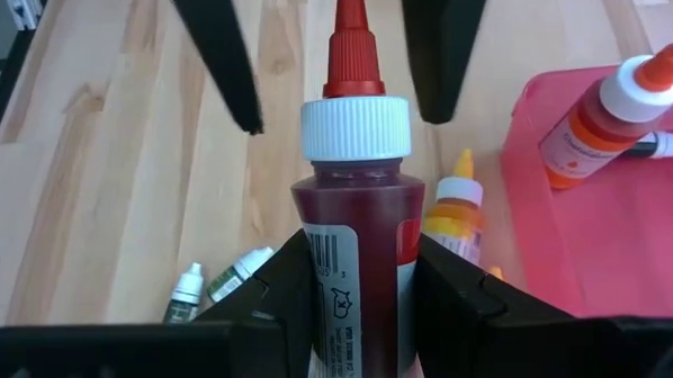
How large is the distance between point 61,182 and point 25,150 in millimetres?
53

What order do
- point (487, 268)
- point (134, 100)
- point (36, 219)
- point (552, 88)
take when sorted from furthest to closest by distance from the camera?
point (134, 100), point (36, 219), point (487, 268), point (552, 88)

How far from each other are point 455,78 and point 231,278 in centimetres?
18.9

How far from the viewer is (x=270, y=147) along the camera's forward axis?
0.915 ft

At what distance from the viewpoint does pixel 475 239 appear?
0.687ft

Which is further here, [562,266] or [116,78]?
[116,78]

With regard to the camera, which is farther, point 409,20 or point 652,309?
point 652,309

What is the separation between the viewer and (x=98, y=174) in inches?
11.30

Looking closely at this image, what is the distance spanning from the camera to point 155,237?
0.861ft

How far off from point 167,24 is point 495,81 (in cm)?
29.6

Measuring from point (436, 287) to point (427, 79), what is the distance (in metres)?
0.05

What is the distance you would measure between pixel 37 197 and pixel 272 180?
0.19m

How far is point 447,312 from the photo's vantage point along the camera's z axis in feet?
0.24

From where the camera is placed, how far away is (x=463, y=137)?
265mm

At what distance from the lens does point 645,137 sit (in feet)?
0.76

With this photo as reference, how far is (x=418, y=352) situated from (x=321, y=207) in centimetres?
4.3

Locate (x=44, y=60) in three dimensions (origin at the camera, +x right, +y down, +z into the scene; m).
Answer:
(-0.277, -0.122, 0.339)

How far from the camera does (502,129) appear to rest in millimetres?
264

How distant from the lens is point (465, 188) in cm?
22.1

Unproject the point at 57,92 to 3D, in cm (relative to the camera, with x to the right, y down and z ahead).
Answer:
(-25.1, -8.7, 32.2)

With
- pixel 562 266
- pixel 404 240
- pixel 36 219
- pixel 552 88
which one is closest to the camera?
pixel 404 240

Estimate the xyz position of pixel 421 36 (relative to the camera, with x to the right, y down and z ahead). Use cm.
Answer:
(2.1, -3.8, 9.2)

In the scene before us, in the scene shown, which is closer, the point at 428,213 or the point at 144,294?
the point at 428,213
